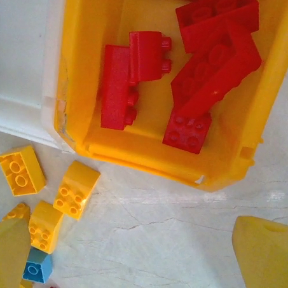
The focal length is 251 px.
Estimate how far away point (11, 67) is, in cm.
24.1
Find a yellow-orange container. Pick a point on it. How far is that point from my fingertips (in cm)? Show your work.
Where the fingertips would meet: pixel (129, 230), depth: about 9.3 cm
Yellow-orange container: pixel (92, 78), depth: about 18.1 cm
Ahead = object depth - fingertip depth = 18.1 - 9.3 = 8.8 cm
Right of the fingertips: about -2.6 cm
Down from the fingertips: about -7.7 cm
Total distance = sqrt(ahead^2 + right^2 + down^2) = sqrt(8.8^2 + (-2.6)^2 + (-7.7)^2) = 12.0 cm
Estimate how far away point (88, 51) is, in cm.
16.5
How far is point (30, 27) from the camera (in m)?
0.224
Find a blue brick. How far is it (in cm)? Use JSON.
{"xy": [37, 265], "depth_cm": 30.3}
